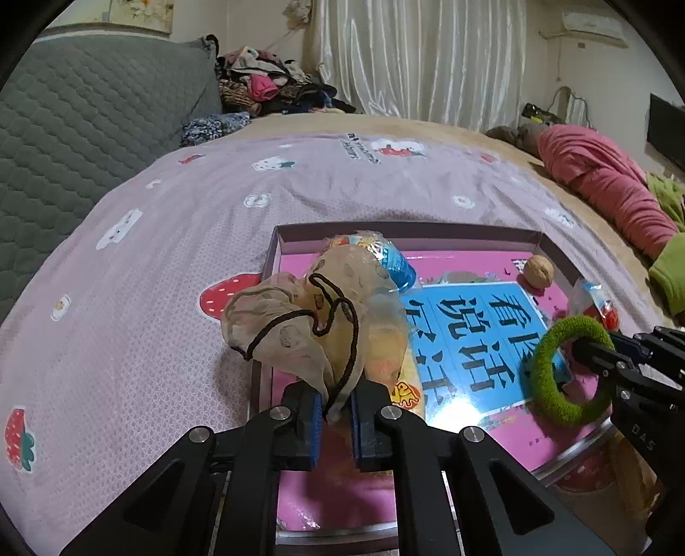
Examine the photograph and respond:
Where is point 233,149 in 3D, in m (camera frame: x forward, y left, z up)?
(0.506, 0.240, 0.327)

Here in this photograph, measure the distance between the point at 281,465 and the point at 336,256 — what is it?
3.59 inches

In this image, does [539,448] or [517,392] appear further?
[517,392]

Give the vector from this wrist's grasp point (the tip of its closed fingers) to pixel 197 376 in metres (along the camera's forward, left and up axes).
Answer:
(0.015, 0.090, -0.019)

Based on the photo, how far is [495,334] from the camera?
17.7 cm

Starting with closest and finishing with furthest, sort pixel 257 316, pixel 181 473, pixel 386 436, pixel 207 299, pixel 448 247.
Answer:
1. pixel 181 473
2. pixel 386 436
3. pixel 257 316
4. pixel 207 299
5. pixel 448 247

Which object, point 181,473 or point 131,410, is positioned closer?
point 181,473

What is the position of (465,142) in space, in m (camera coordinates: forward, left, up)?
(0.791, -0.474, 0.563)

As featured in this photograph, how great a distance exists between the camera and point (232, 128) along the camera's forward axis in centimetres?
84.4

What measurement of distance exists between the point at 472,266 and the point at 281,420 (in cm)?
22.7

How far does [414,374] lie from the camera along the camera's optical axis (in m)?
0.131

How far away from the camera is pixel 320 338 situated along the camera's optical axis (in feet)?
0.319

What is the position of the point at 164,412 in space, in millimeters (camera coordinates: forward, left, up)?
(123, 105, -72)

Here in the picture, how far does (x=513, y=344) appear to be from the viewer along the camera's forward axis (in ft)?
0.556

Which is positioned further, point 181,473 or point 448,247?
point 448,247

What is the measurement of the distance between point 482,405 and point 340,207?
0.791ft

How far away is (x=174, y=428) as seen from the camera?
0.118 m

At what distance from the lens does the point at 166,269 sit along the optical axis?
214 millimetres

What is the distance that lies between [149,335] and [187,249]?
0.107 metres

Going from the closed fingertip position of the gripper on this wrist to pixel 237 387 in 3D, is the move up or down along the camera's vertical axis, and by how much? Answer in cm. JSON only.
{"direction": "down", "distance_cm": 2.2}

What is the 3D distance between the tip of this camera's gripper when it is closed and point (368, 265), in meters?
0.051

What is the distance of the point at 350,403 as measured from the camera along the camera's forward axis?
0.089 meters

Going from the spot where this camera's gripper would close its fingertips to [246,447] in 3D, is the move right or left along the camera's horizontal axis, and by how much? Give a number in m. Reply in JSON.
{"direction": "left", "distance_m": 0.026}

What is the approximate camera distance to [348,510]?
0.320 feet

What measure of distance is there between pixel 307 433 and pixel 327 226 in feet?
0.603

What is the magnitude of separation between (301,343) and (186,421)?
0.099 metres

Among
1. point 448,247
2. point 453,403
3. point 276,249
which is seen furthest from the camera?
point 448,247
